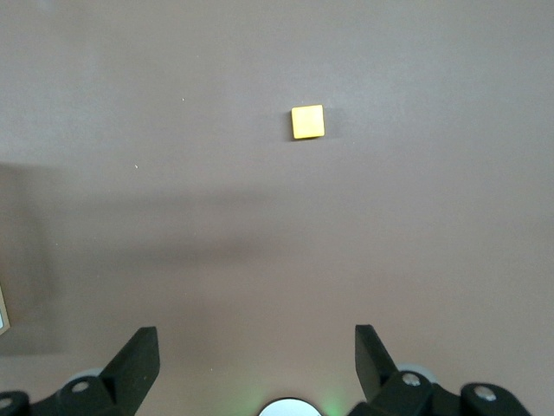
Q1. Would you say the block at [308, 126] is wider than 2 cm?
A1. Yes

